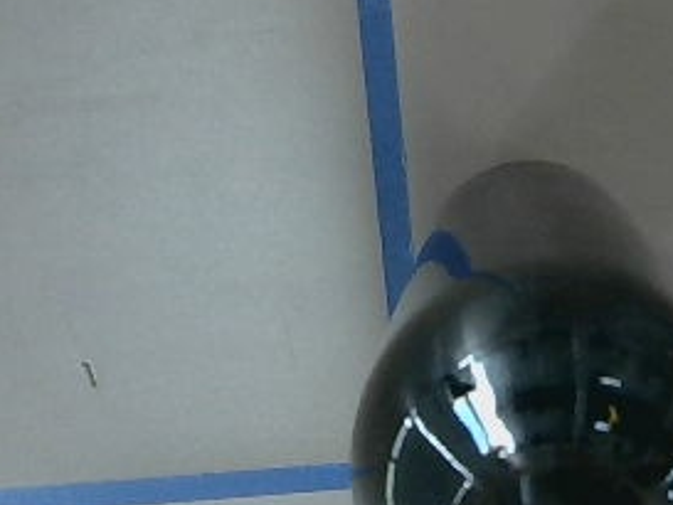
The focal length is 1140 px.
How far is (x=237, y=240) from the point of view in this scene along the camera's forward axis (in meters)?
0.364

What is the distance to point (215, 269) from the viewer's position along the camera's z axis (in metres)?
0.369

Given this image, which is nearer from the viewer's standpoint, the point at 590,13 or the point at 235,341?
the point at 590,13

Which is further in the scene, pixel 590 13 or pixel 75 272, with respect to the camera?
pixel 75 272

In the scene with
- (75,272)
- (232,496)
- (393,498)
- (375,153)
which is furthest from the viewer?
(232,496)

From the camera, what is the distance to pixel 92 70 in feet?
1.148

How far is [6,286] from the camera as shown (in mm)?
378

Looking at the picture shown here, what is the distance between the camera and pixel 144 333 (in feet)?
1.243

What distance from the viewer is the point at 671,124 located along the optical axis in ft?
1.109

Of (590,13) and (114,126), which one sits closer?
(590,13)

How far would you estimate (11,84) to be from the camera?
1.161 feet

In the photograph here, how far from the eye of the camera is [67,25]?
34.6 cm

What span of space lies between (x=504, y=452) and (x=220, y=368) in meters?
0.213

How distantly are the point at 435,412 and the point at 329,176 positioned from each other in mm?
175

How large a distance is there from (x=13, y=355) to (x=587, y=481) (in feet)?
0.858

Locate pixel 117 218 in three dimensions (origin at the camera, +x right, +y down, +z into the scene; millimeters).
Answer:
(-67, -11, 366)

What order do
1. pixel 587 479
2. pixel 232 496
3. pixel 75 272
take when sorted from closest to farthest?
pixel 587 479, pixel 75 272, pixel 232 496

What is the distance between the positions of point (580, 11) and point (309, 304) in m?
0.126

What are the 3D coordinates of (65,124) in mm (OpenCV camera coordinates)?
(-81, -39, 357)

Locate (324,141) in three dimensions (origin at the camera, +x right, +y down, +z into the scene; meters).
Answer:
(-0.004, -0.034, 0.351)

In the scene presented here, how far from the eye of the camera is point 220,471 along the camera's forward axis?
15.51 inches

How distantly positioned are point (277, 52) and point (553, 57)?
0.083 m

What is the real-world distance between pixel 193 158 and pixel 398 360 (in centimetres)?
17.3
